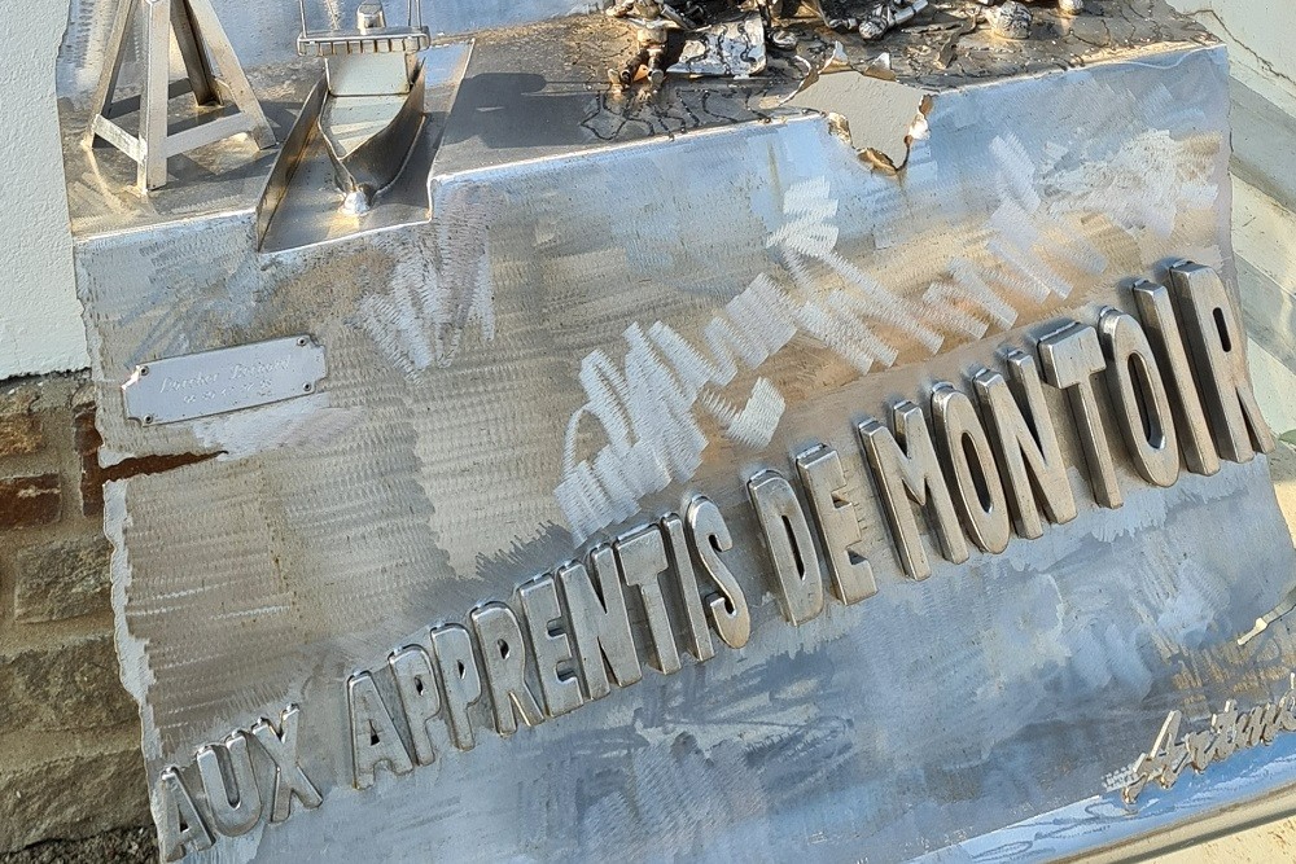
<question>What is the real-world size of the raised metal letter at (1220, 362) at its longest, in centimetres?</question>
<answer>~10.7cm.</answer>
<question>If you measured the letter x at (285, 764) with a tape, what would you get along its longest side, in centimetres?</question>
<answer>~4.9cm.</answer>
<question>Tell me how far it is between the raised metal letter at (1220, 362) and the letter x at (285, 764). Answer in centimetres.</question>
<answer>~50.4cm.</answer>
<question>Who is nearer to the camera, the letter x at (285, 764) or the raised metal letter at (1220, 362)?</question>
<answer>The letter x.</answer>
